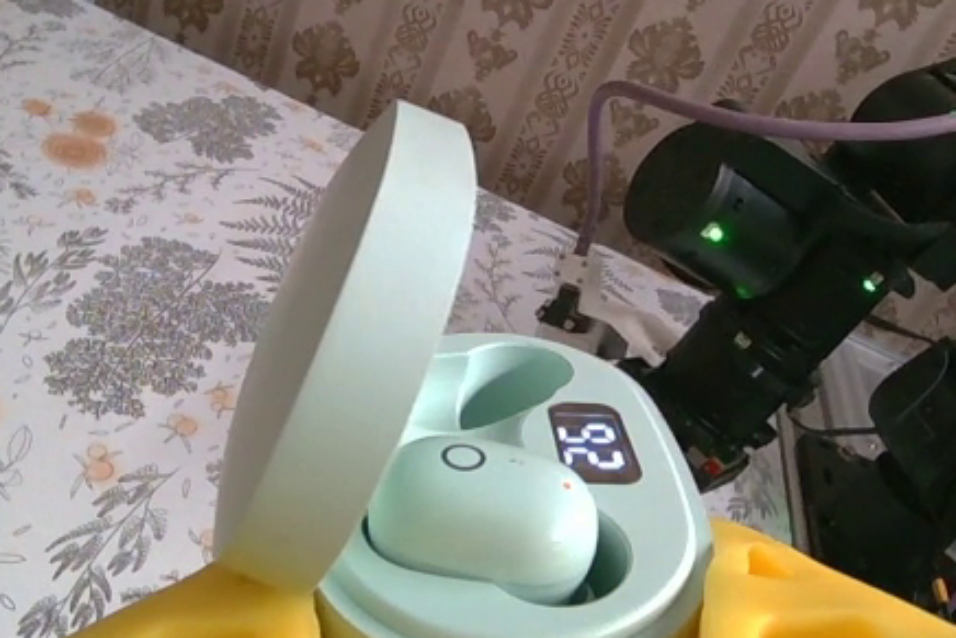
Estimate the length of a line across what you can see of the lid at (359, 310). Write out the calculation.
True size ≈ 4.4 cm
Edge pixels: (254, 578), (436, 117)
Size in the image = √((436 − 254)² + (578 − 117)²) = 496 px
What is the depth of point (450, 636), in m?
0.068
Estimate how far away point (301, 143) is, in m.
0.700
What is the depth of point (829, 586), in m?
0.074
